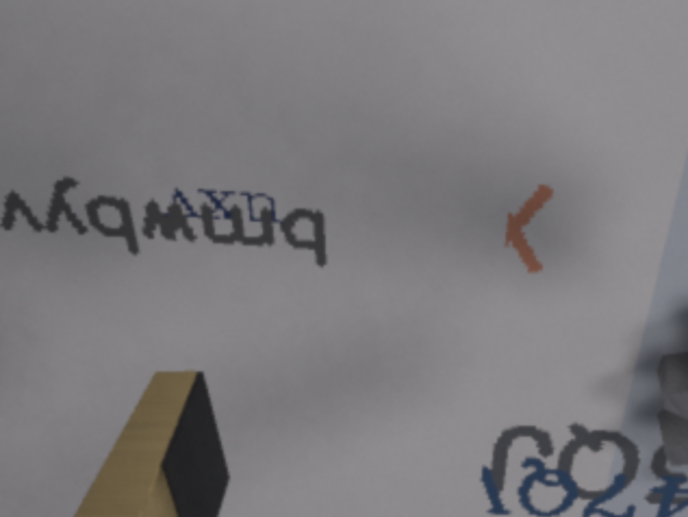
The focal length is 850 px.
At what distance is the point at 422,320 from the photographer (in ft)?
0.514

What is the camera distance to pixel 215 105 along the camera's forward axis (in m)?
0.138

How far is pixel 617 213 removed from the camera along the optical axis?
0.137 metres

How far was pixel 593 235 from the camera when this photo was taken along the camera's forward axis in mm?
141
